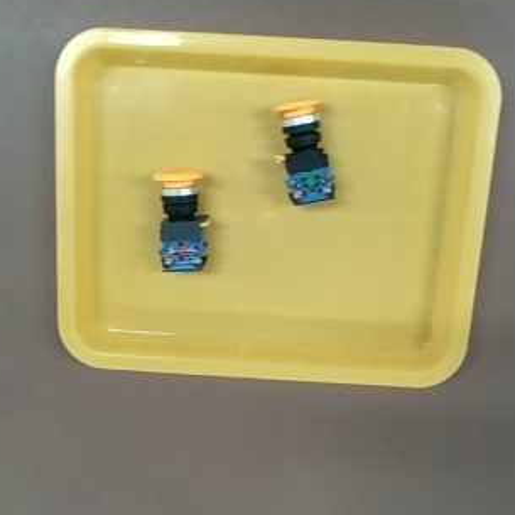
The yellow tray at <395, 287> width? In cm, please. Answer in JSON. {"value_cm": 33.7}
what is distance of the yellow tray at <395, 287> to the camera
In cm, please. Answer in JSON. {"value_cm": 55.1}
